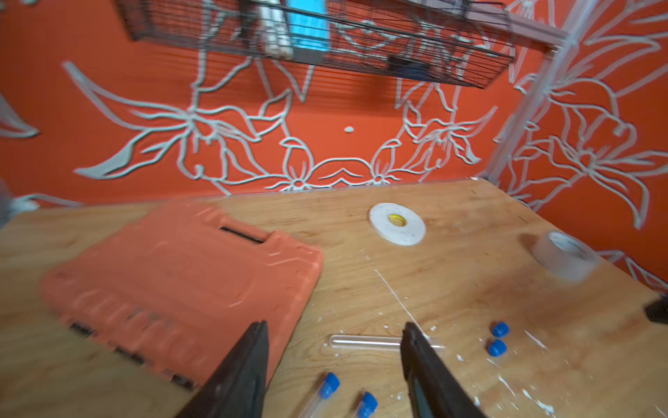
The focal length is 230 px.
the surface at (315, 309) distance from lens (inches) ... 13.0
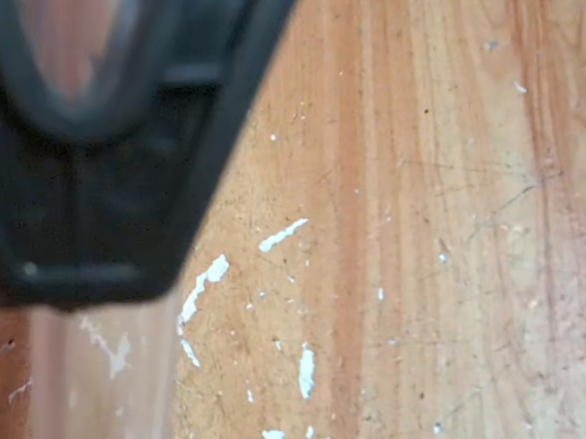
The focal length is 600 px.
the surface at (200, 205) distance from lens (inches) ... 2.6
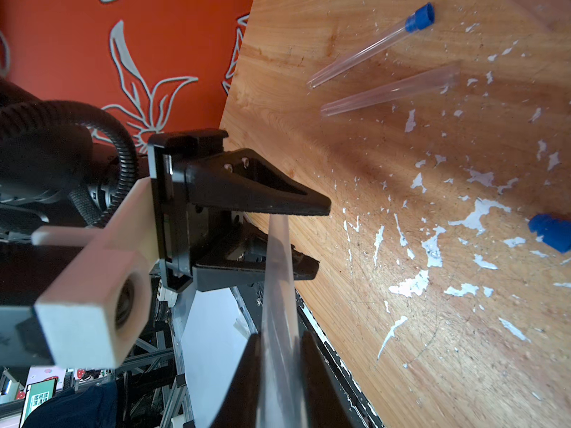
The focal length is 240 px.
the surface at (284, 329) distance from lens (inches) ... 3.3
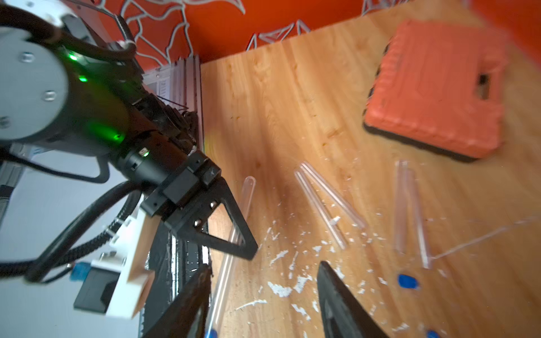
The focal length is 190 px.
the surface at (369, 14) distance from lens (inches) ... 21.0
